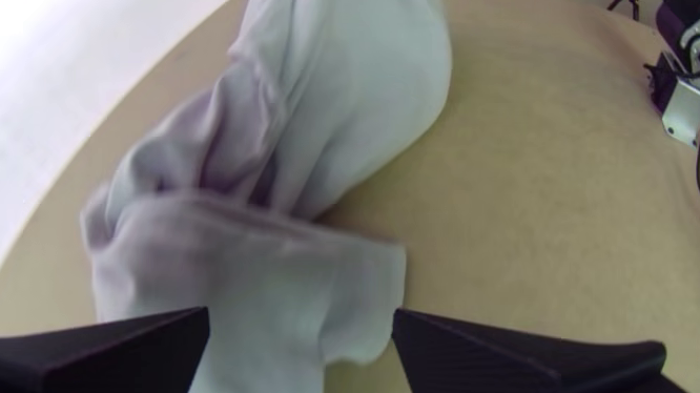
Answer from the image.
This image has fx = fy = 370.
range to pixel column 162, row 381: 7.0 centimeters
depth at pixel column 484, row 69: 34.2 centimeters
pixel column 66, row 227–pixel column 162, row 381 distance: 32.2 centimeters
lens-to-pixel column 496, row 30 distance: 39.2 centimeters
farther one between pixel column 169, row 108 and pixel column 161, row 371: pixel column 169, row 108
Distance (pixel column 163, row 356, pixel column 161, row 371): 0.4 centimeters
